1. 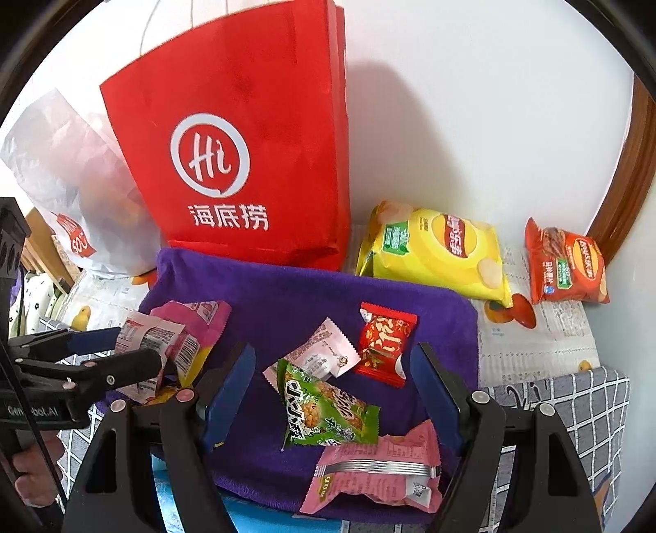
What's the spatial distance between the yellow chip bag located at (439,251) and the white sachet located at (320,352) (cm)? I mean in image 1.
16
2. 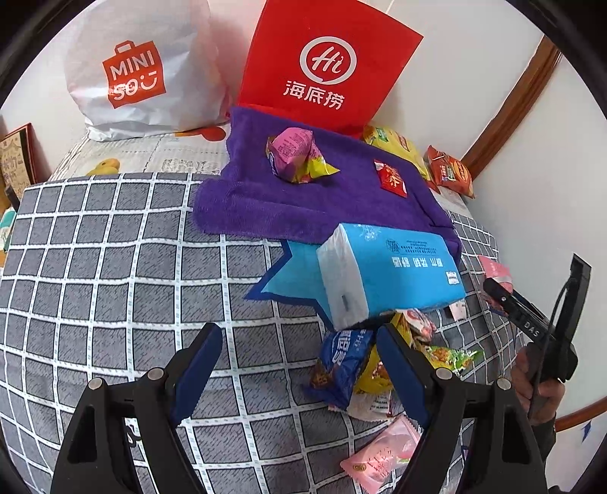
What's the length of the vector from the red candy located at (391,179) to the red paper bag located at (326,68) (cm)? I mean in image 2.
21
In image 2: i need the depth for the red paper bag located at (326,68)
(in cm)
25
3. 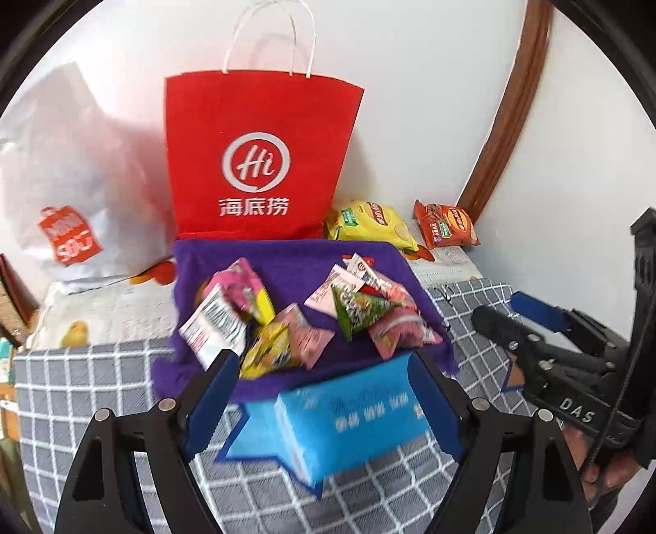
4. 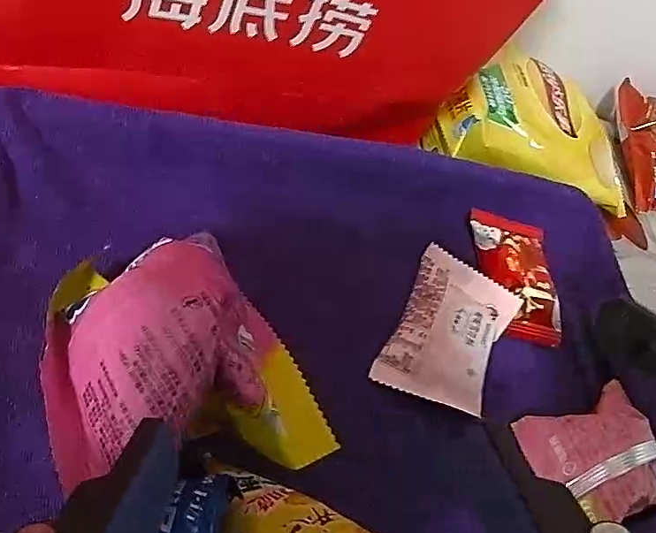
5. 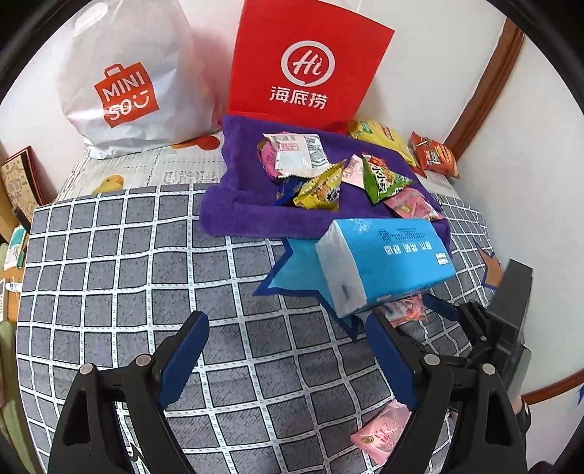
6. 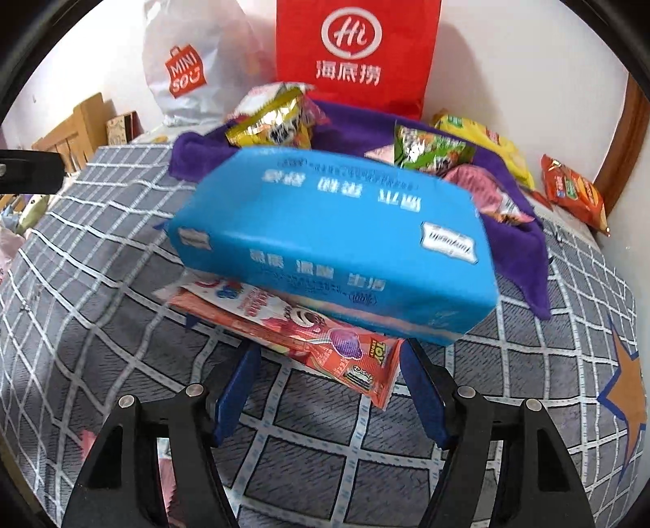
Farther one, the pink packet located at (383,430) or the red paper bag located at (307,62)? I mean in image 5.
red paper bag
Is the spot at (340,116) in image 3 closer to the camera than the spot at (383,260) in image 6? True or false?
False
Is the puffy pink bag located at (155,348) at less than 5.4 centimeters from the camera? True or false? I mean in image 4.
False
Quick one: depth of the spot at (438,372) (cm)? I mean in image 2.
7
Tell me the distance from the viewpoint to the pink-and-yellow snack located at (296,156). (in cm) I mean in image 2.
23
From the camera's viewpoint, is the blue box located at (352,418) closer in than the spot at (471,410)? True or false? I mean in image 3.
False
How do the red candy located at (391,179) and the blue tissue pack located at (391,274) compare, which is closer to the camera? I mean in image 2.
blue tissue pack
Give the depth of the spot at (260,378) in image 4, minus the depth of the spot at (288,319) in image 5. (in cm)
-4
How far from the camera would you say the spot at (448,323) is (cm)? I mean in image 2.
26
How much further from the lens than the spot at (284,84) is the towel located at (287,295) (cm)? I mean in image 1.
13
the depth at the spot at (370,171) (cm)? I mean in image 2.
37
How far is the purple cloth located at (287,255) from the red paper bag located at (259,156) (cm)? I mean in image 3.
15
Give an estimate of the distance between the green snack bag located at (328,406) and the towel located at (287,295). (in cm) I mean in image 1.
13
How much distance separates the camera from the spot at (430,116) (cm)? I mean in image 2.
44
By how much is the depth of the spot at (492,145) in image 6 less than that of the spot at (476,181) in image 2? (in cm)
28
